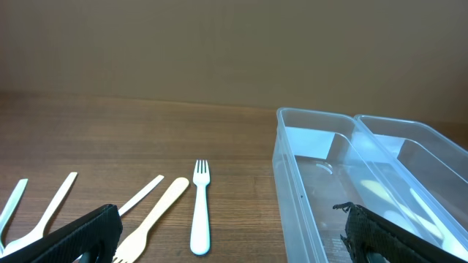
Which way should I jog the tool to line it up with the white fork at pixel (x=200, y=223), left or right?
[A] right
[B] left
B
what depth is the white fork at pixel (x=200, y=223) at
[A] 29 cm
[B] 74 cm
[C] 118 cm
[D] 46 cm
A
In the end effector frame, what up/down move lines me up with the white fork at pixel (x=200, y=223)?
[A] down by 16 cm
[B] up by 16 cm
A
